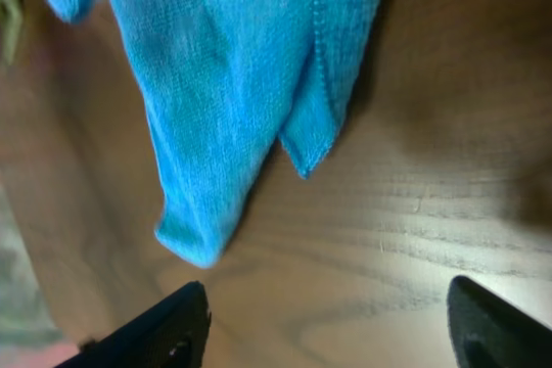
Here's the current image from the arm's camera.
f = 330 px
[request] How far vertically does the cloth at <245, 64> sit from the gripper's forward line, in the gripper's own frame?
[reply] 59 millimeters up
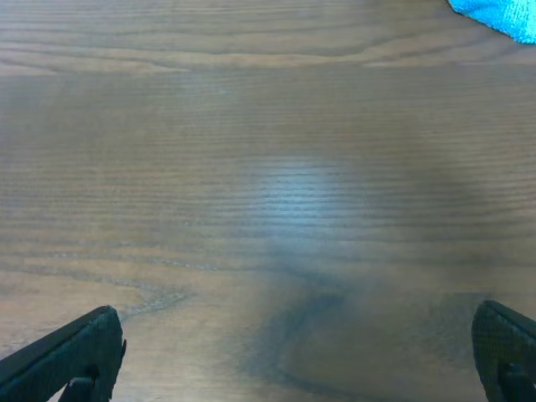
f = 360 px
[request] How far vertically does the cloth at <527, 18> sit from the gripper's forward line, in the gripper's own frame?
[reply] 84 millimeters up
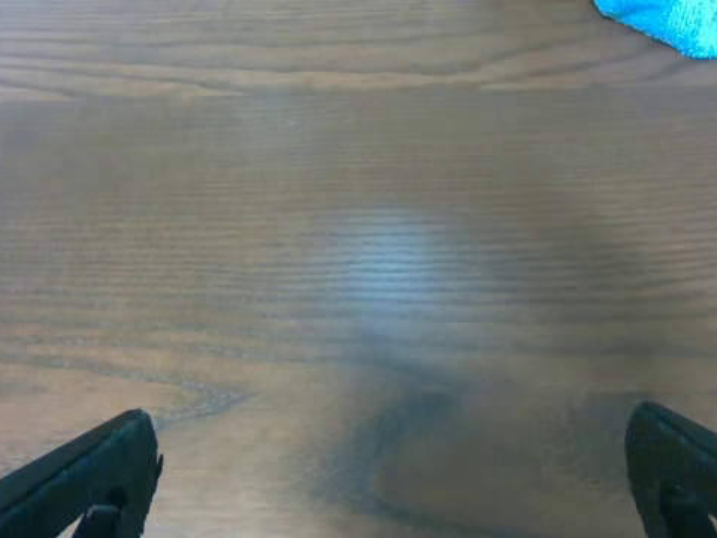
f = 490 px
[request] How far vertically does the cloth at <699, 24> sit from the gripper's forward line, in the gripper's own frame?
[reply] 84 millimeters up
